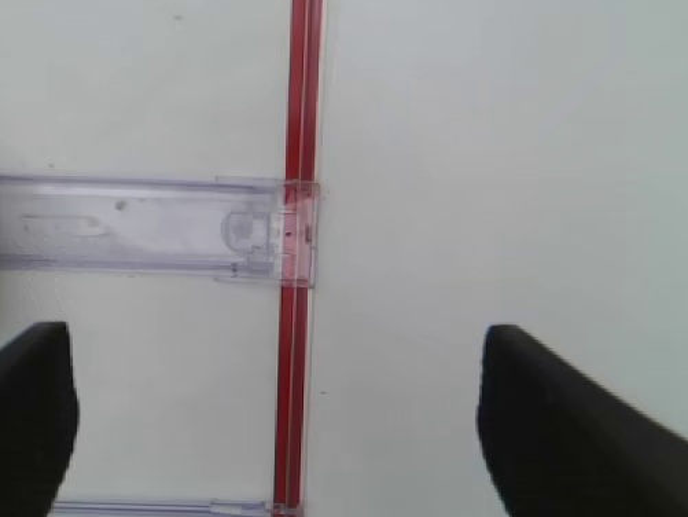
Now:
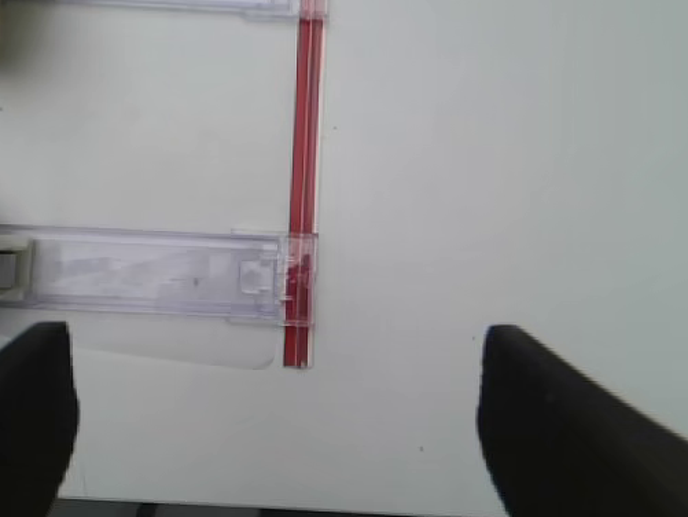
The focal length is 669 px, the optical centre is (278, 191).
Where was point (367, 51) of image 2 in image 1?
[360, 318]
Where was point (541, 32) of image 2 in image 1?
[568, 299]
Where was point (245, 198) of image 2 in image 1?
[222, 471]
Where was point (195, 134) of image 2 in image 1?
[165, 405]
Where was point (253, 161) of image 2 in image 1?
[230, 434]
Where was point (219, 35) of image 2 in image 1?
[188, 299]
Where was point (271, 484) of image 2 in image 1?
out of view
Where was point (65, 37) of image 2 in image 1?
[10, 304]
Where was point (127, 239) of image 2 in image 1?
[97, 511]
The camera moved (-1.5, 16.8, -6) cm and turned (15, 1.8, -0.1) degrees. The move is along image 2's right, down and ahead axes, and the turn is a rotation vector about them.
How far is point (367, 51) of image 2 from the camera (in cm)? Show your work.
In image 1: (360, 318)
Lens distortion: small
Corrected for the turn = (360, 318) rotated by (-15, -1.8, 0.1) degrees = (345, 513)
Shift in y = 513 - 51 = 462 px
Pixels from centre = 513 - 191 = 322 px
Depth = (focal length * move down - pixels from centre * move ahead) / shift = (669 * 16.8 - 322 * (-6)) / 462 = (11239.2 - (-1932)) / 462 = 13171.2 / 462 = 28.5 cm
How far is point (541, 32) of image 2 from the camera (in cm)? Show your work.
In image 1: (568, 299)
Lens distortion: small
Corrected for the turn = (568, 299) rotated by (-15, -1.8, 0.1) degrees = (565, 489)
Shift in y = 489 - 32 = 457 px
Pixels from centre = 489 - 191 = 298 px
Depth = (focal length * move down - pixels from centre * move ahead) / shift = (669 * 16.8 - 298 * (-6)) / 457 = (11239.2 - (-1788)) / 457 = 13027.2 / 457 = 28.5 cm
